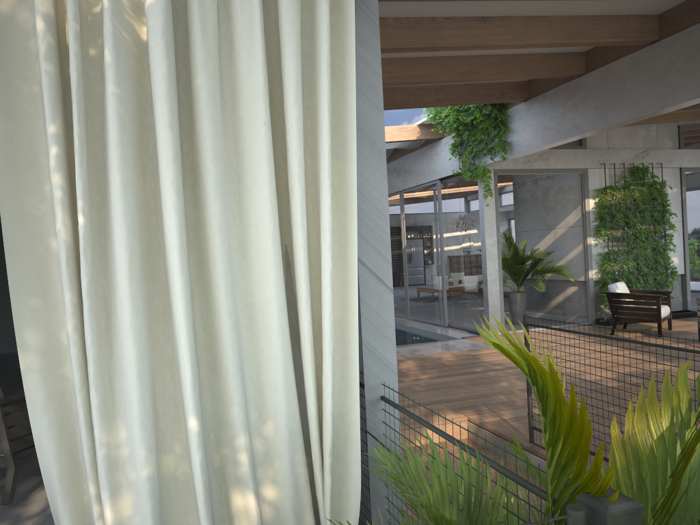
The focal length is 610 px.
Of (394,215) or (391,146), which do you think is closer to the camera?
(391,146)

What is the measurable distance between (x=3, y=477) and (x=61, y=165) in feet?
11.2

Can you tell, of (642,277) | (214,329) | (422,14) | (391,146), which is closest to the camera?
(214,329)

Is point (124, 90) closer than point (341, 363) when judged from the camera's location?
Yes

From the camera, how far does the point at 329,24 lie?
6.85 ft

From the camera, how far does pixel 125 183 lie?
6.04 ft

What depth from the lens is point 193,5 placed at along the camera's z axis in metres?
1.95

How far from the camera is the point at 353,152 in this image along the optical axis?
215 centimetres

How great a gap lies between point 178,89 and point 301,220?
1.96ft

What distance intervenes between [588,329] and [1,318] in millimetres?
10157

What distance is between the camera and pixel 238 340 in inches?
79.9

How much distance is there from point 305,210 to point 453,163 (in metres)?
8.81

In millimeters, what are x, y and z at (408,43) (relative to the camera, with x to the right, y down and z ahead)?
(516, -1933, 5349)

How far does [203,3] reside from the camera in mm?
1964

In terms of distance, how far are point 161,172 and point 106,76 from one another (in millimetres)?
333

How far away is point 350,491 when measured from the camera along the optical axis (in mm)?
2193

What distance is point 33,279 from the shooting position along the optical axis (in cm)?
190

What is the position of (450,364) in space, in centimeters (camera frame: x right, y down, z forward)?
(124, 124, 743)

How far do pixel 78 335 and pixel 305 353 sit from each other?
730 millimetres

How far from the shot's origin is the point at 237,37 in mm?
2042

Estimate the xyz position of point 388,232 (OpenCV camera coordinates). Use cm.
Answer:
(15, -12, 235)

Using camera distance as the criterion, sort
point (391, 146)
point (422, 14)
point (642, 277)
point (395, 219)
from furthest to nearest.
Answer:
point (395, 219) > point (391, 146) > point (642, 277) > point (422, 14)

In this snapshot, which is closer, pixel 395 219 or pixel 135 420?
pixel 135 420
